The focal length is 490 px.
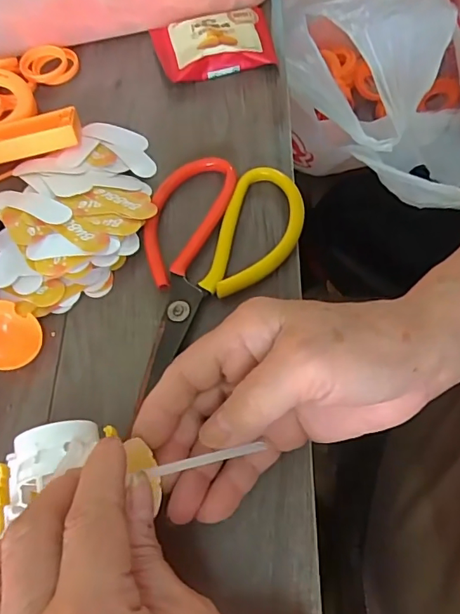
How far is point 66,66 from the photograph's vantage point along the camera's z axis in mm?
359

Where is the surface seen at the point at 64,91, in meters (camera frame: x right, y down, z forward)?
(-0.126, -0.163, 0.363)

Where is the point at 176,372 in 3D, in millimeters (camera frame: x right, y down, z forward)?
(-24, 29, 219)

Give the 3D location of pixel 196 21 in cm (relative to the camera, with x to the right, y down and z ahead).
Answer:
(-2.5, -21.0, 35.1)

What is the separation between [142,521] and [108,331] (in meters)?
0.118

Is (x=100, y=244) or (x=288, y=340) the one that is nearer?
(x=288, y=340)

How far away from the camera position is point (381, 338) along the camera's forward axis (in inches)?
7.64

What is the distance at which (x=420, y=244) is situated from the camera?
56.3cm

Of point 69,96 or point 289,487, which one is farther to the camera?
point 69,96

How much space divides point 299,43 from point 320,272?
258mm

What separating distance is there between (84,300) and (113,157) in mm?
102

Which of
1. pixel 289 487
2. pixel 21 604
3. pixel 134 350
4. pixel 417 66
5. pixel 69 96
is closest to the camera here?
pixel 21 604

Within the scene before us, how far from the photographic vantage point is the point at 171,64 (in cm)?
34.6

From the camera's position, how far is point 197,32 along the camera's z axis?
0.350 metres

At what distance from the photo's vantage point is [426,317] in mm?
203

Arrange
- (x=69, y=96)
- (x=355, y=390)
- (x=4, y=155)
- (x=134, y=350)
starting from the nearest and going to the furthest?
(x=355, y=390)
(x=134, y=350)
(x=4, y=155)
(x=69, y=96)

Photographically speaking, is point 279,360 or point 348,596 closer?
point 279,360

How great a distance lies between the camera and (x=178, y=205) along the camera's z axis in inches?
12.12

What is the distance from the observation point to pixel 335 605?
346 mm

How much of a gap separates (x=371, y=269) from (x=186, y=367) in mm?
422

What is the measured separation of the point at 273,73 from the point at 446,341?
9.45 inches

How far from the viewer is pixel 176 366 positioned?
220 mm

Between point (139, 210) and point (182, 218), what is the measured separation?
29 mm
